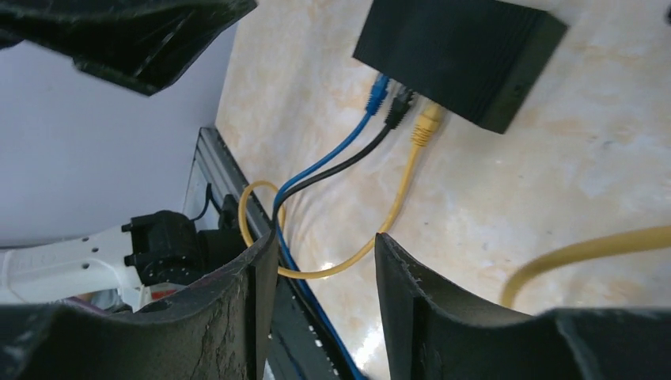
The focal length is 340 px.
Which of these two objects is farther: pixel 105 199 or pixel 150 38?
pixel 105 199

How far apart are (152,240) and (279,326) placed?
0.187 m

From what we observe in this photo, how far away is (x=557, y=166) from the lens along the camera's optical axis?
0.191 m

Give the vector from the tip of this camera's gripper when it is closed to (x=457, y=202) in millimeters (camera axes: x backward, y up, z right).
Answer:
(-91, 13, 90)

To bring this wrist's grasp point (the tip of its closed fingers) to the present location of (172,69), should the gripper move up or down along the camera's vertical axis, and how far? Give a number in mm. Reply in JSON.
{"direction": "up", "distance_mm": 93}

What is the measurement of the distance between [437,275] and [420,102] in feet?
0.639

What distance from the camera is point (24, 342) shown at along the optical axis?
32 millimetres

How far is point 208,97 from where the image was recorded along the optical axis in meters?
0.666

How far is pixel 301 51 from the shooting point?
401mm

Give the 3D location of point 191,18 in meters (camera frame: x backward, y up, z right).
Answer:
(-0.178, 0.091, -0.076)

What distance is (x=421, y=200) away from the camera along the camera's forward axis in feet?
0.867

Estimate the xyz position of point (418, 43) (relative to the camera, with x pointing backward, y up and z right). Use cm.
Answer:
(-23.4, 10.2, 5.7)

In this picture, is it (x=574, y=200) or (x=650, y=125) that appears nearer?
(x=650, y=125)

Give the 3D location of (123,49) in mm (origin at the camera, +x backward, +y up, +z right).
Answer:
(-174, 73, -109)

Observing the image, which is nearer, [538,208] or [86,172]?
[538,208]

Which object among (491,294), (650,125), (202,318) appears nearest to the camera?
(202,318)

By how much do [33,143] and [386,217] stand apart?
612mm

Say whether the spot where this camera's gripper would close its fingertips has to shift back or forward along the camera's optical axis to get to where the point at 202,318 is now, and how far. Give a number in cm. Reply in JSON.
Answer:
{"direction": "back", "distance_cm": 8.6}

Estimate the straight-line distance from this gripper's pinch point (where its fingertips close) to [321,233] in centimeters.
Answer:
21.9

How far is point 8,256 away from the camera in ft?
1.176

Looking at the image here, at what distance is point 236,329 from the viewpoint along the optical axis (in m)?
0.081

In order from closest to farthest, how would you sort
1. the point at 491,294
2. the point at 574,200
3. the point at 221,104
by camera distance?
the point at 574,200, the point at 491,294, the point at 221,104

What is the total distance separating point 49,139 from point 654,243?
759 millimetres

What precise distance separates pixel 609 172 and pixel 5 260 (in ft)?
1.718

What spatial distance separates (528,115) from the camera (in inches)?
8.00

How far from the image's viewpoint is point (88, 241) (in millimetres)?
387

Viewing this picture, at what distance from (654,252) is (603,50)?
0.103 metres
